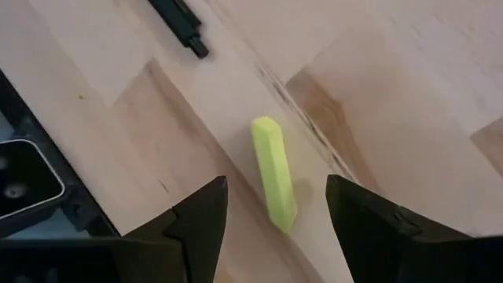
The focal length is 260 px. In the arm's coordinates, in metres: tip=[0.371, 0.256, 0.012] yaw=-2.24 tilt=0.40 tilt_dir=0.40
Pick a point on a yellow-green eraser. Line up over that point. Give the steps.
Yellow-green eraser: pixel (274, 173)
Spot straight below the gripper: (283, 181)
Error right in the picture ~ -0.004 m
Error up in the picture ~ 0.003 m
Picture right, in the arm's axes = (cos(yaw), sin(yaw)) = (cos(-2.24), sin(-2.24)) = (-0.620, -0.784)
Picture up, in the arm's axes = (-sin(yaw), cos(yaw)) = (0.784, -0.620)
Move = error right * picture right + error up * picture up = -0.004 * (-0.620, -0.784) + 0.003 * (0.784, -0.620) = (0.005, 0.001) m
Goal = tip + move = (0.371, 0.256) + (0.005, 0.001) = (0.376, 0.257) m
Distance to move = sqrt(0.005**2 + 0.001**2) = 0.005 m
Lined up before moving (within 0.02 m)? 0.005 < 0.02, so yes
